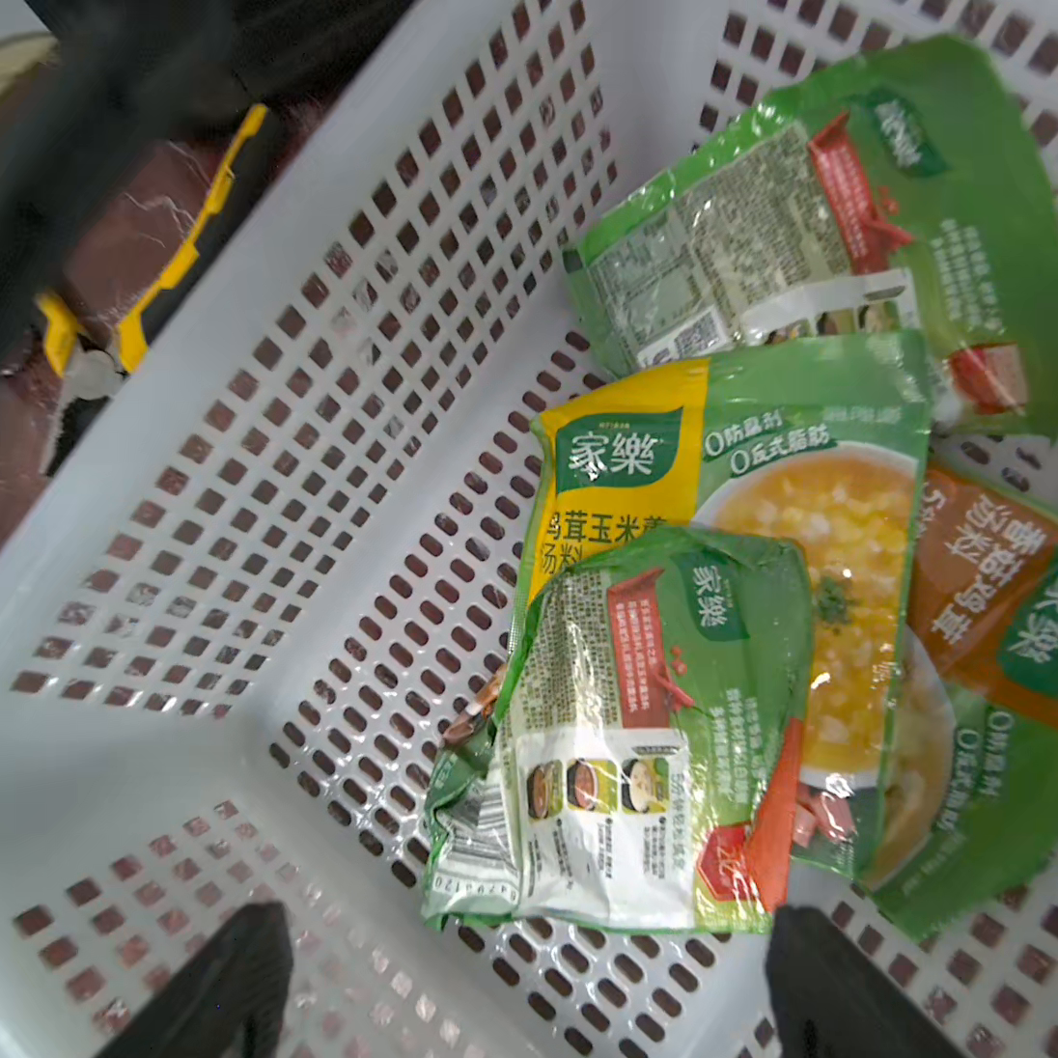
Input: Tapping the white holey basket at (228,629) on its right edge sends it which way, toward the centre or away from the centre of the image?
Output: Away from the centre
Input: If someone accidentally deleted half the image and the part of the white holey basket at (228,629) survived, which half went, left or right?
Output: Right
